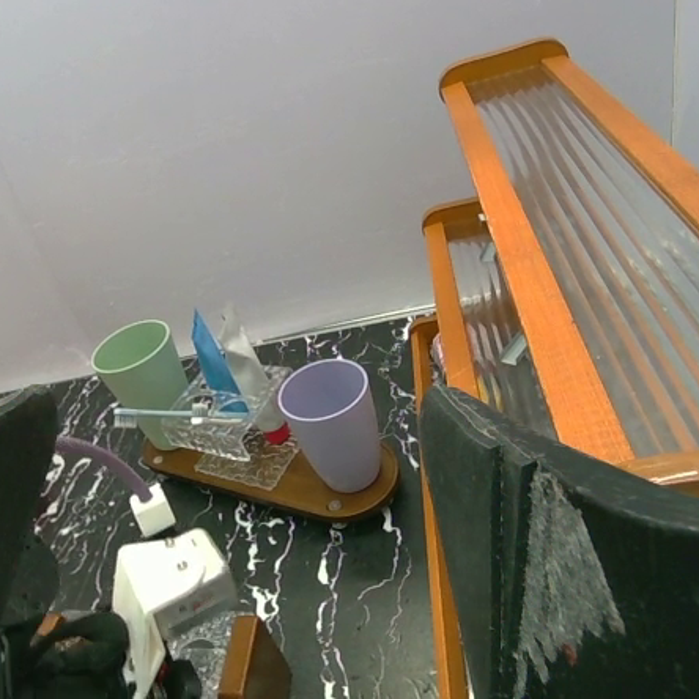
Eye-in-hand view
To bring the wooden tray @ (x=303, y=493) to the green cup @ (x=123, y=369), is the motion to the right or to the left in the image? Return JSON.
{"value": "left"}
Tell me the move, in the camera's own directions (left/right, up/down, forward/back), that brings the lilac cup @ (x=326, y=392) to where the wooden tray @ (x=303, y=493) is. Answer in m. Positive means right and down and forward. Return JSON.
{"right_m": -0.020, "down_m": 0.096, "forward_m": 0.019}
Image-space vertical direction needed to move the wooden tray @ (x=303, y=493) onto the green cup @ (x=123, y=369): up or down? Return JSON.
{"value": "up"}
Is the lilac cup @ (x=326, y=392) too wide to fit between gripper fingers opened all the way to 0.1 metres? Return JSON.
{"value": false}
